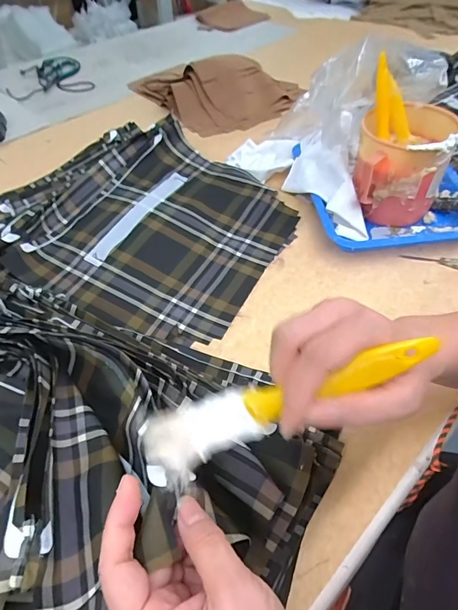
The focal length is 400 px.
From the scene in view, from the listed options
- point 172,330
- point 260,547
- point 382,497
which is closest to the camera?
point 260,547

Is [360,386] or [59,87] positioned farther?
[59,87]

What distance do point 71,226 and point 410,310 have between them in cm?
44.9

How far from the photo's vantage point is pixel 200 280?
0.509 m

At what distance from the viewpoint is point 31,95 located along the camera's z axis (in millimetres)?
879

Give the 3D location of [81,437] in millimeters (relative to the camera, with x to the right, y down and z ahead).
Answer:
(-120, 108, 328)

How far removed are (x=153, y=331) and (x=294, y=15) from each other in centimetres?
122.0

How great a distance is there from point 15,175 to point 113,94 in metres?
0.338

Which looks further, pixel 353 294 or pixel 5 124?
pixel 5 124

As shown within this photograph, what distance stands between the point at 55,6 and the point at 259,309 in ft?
7.935

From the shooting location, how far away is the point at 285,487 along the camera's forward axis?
308 millimetres

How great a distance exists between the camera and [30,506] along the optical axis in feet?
0.868

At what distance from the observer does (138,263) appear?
50.9 centimetres

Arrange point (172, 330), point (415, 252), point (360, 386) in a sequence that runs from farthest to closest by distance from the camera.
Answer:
point (415, 252)
point (172, 330)
point (360, 386)

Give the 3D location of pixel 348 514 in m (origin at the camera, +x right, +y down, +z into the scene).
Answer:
(0.096, 0.168, 0.325)

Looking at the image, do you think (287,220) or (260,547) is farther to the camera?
(287,220)

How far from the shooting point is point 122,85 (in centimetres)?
92.8

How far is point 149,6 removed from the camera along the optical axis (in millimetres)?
2198

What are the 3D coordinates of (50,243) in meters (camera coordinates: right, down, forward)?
(-0.235, -0.081, 0.524)

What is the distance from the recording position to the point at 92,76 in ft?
3.103

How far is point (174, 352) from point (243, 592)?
263mm

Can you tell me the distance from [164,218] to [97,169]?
13.9 centimetres

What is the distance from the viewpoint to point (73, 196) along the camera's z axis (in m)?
0.565
